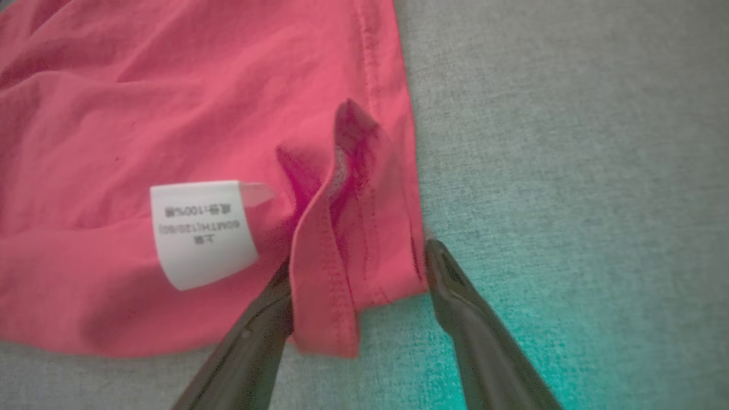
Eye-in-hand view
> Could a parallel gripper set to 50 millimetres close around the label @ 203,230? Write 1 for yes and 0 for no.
1
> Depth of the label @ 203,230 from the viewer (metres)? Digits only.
0.078
